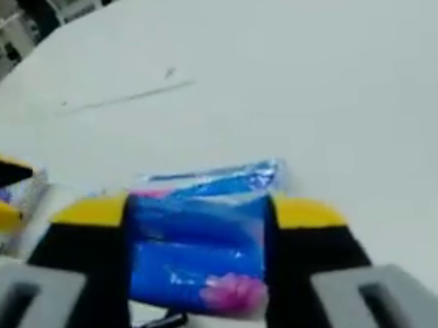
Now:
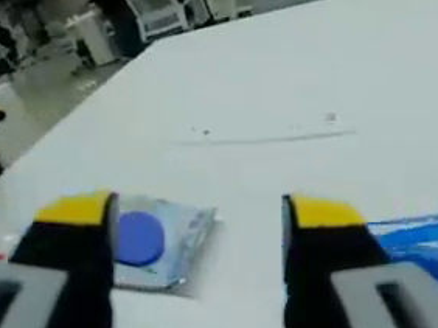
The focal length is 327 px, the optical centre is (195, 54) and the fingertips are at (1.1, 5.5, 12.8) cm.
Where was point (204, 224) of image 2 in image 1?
[31, 186]
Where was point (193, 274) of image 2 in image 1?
[22, 236]
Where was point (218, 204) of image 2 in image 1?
[49, 167]
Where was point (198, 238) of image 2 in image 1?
[23, 199]
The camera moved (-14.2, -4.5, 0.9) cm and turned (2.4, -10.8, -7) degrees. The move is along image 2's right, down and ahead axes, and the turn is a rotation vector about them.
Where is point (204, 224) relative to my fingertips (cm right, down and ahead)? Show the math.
Match in image 1: (31, 186)
Lens distortion: too large to triangulate
Depth by eye ≈ 30.9 cm
Right of the camera ≈ 0.9 cm
Down from the camera ≈ 17.8 cm
Offset = (right, down, depth) - fingertips = (0.9, 17.8, 30.9) - (1.1, 5.5, 12.8) = (-0.2, 12.3, 18.1) cm
Would closing now pinch that exact spot? no
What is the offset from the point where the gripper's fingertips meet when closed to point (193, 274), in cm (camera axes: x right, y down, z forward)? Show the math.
Match in image 1: (22, 236)
Lens distortion: too large to triangulate
Depth by eye ≈ 27.2 cm
Right of the camera ≈ -0.3 cm
Down from the camera ≈ 21.9 cm
Offset = (right, down, depth) - fingertips = (-0.3, 21.9, 27.2) - (1.1, 5.5, 12.8) = (-1.4, 16.4, 14.4) cm
Would closing now pinch that exact spot? no
